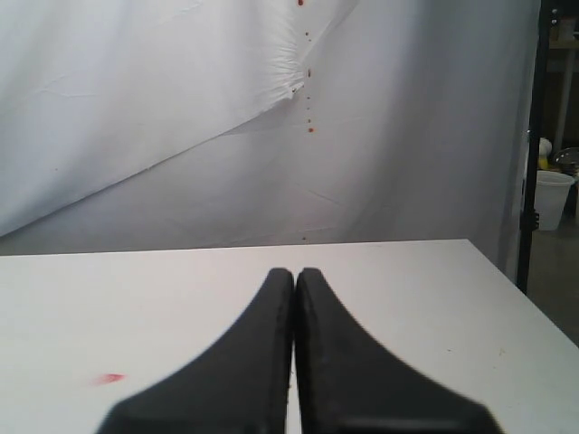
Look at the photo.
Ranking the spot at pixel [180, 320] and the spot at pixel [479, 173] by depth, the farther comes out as the spot at pixel [479, 173].
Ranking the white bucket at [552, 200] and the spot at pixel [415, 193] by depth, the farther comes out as the white bucket at [552, 200].
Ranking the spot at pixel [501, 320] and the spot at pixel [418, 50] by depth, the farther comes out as the spot at pixel [418, 50].
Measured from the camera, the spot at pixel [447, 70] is 0.918 meters away.
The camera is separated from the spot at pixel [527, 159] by 0.944 meters.
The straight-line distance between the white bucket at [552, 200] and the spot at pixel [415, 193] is 1.818 meters.
